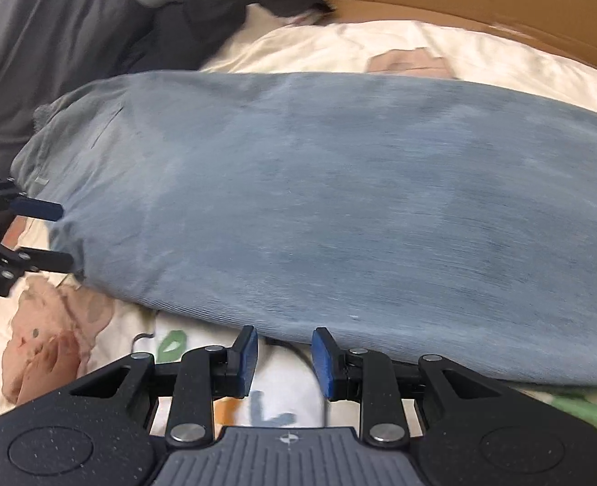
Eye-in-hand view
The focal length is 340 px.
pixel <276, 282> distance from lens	23 centimetres.
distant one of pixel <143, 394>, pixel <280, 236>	Pixel <280, 236>.
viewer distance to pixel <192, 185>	32 centimetres.
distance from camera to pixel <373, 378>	8 centimetres.
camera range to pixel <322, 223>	24 centimetres.
